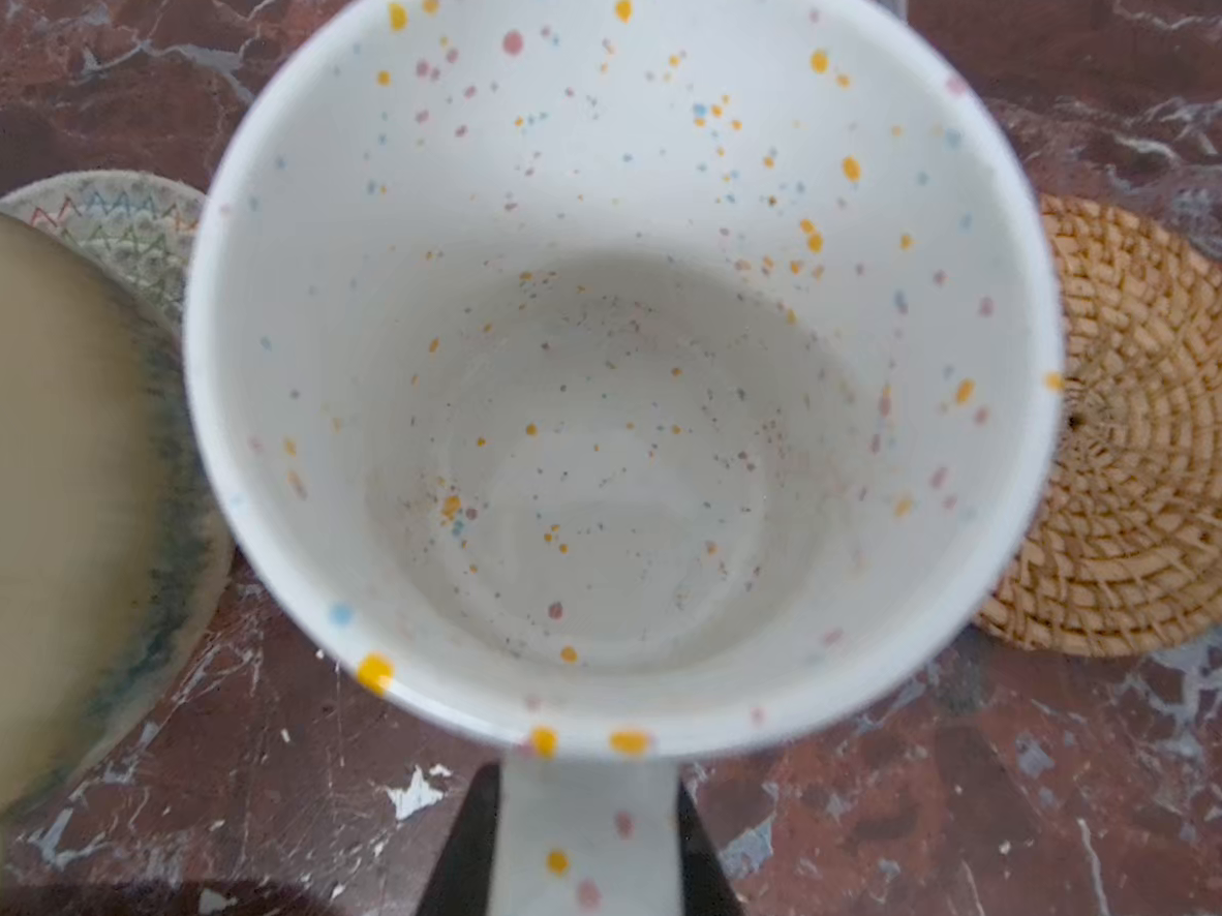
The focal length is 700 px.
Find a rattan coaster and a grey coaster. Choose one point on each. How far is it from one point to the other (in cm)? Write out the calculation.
Rattan coaster: at (1168, 498), depth ≈ 16.7 cm
Grey coaster: at (121, 218), depth ≈ 18.0 cm
Difference in the image plane ≈ 26.7 cm
Depth difference = 18.0 - 16.7 = 1.3 cm
Straight-line distance = sqrt(difference in the image plane^2 + depth difference^2) = sqrt(26.7^2 + 1.3^2) = 26.7 cm
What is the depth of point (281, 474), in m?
0.076
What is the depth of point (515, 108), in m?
0.100
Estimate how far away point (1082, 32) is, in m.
0.193
